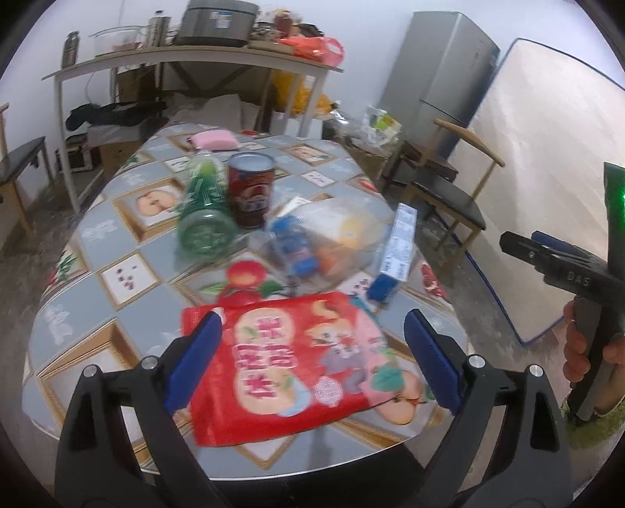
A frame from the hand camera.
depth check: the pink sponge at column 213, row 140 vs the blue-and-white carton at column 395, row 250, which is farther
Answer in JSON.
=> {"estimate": "pink sponge"}
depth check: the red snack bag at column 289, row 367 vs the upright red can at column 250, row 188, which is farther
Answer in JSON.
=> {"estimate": "upright red can"}
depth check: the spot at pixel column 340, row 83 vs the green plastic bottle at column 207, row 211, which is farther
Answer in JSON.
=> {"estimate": "spot at pixel column 340, row 83"}
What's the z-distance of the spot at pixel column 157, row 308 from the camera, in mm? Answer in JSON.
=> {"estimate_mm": 207}
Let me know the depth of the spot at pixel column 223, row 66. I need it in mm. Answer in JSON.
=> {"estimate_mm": 1201}
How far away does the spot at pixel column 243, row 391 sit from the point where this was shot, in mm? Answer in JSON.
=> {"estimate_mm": 168}
